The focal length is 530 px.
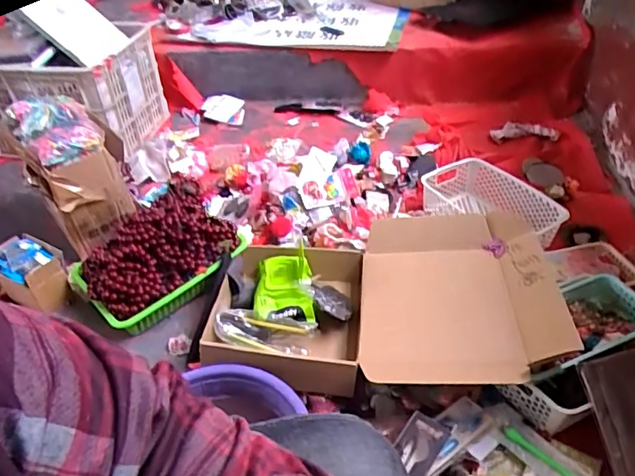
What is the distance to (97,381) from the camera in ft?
0.939

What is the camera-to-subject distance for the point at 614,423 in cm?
79.7

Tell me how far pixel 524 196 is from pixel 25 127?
3.764 ft

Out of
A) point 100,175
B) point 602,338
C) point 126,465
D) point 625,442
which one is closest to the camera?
point 126,465

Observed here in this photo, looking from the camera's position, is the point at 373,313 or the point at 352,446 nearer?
the point at 352,446

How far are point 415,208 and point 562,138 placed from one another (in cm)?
55.4

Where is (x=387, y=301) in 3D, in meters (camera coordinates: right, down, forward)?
(0.137, 0.125, 1.046)

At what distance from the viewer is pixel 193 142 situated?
178.8 cm

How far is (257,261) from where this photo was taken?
3.780 ft

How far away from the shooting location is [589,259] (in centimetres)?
112.3

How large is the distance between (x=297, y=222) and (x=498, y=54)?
2.720 feet

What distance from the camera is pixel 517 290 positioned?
36.28 inches

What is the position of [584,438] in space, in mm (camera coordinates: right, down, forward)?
(469, 353, 949)

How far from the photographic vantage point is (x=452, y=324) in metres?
0.922

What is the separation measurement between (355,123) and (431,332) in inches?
38.86

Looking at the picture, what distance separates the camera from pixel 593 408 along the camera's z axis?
31.49 inches

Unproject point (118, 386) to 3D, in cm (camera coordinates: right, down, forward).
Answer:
(-11.1, 8.2, 29.2)

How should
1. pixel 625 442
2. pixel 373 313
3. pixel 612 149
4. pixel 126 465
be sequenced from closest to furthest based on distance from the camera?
pixel 126 465
pixel 625 442
pixel 373 313
pixel 612 149

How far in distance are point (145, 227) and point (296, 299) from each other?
1.203 feet

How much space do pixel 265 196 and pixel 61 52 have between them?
2.675 feet

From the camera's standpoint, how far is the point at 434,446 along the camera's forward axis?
0.771 metres

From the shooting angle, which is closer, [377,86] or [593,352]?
[593,352]

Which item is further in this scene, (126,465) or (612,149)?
(612,149)
